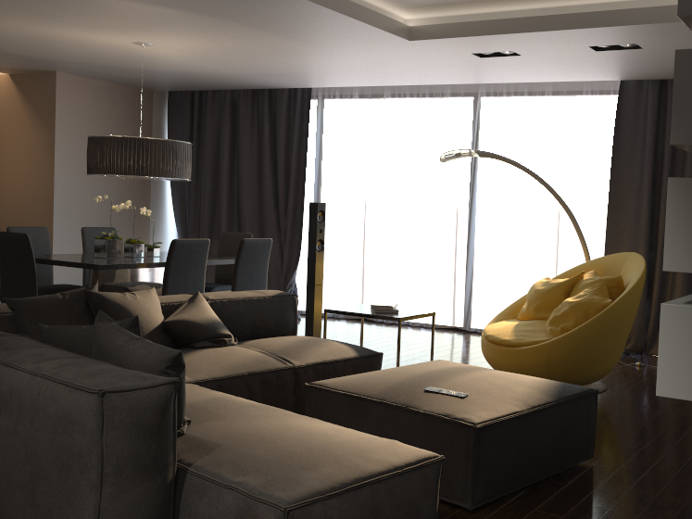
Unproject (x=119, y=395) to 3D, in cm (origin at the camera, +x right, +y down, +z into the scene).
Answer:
(-66, 40, 252)

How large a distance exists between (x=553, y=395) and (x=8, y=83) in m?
7.48

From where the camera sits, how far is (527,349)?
17.5 ft

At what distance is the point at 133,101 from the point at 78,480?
767 cm

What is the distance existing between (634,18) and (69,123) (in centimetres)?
608

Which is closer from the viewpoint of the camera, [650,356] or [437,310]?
[650,356]

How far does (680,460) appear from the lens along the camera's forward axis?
408cm

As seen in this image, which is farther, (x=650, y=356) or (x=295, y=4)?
(x=650, y=356)

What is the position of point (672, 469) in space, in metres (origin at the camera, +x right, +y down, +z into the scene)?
(1.63, 1.06, 3.93)

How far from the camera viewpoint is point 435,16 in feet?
19.6

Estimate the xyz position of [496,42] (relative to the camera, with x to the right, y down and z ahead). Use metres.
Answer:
(1.09, -1.59, 5.85)

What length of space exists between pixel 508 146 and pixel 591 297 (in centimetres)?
307

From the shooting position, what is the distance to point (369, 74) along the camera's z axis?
25.2ft

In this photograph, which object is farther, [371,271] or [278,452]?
[371,271]

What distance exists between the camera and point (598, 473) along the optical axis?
3.87 m

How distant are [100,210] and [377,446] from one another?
23.3ft

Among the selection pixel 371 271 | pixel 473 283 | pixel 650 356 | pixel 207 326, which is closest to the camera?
pixel 207 326

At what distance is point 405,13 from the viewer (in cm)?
597

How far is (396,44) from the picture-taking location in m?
6.18

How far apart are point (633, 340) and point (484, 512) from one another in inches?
172

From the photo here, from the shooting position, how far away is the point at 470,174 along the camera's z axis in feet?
27.6

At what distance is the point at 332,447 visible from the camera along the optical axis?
2.84 metres

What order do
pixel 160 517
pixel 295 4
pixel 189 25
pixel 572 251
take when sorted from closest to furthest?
pixel 160 517, pixel 295 4, pixel 189 25, pixel 572 251
